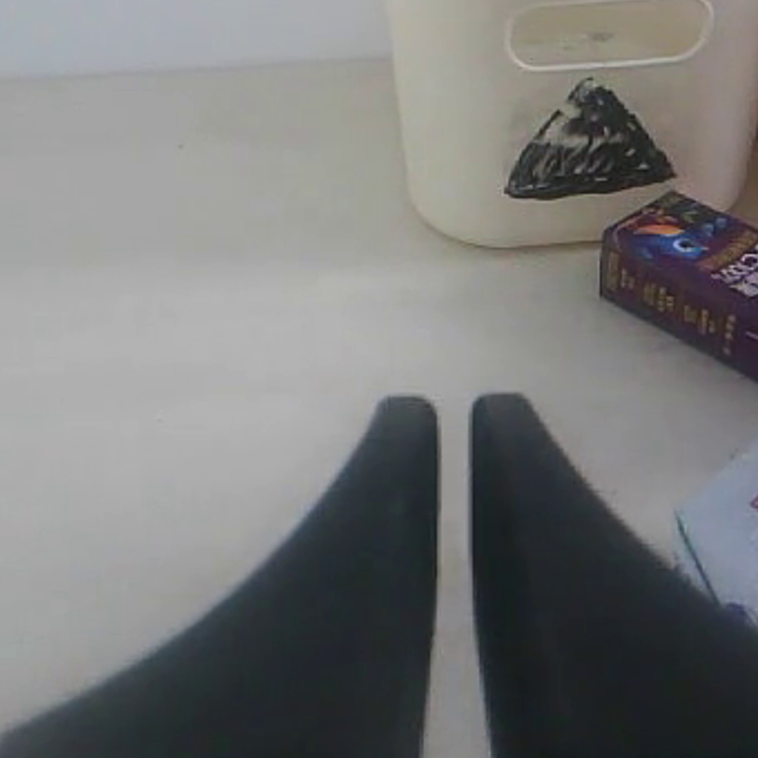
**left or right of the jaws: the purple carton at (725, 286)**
right

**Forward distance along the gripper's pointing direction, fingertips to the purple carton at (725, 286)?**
10.5in

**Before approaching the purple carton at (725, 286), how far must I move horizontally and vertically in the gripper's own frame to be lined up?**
right by 3.8in, down by 3.6in

